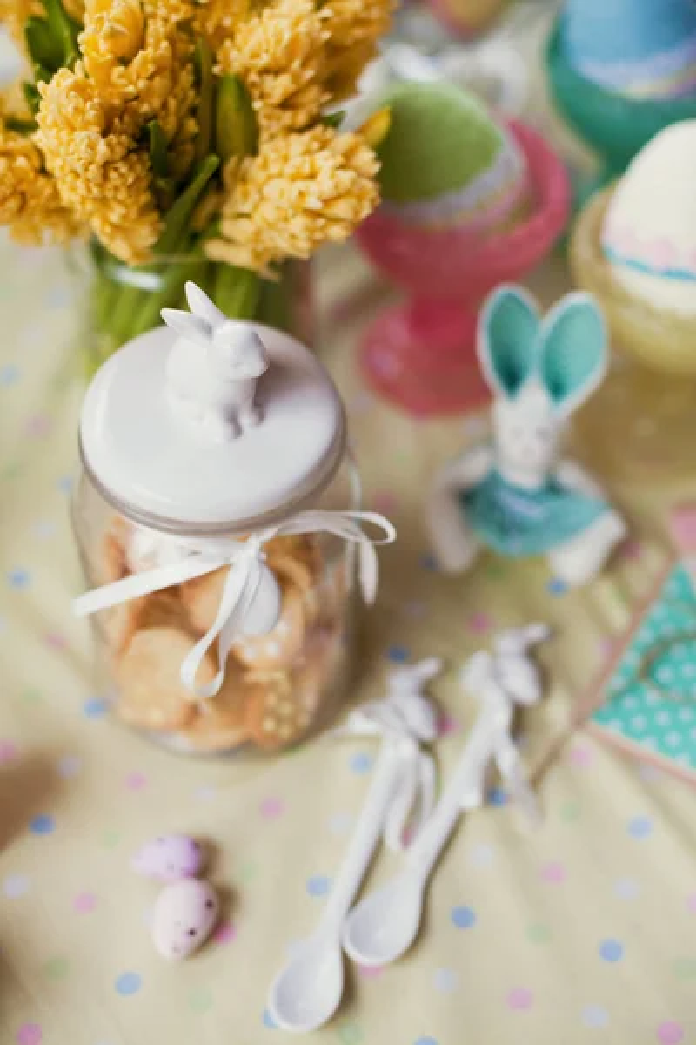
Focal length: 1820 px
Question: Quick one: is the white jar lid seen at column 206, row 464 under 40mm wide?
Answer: Nope

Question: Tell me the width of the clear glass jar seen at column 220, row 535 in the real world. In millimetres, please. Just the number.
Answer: 100

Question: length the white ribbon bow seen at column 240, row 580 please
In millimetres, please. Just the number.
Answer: 105

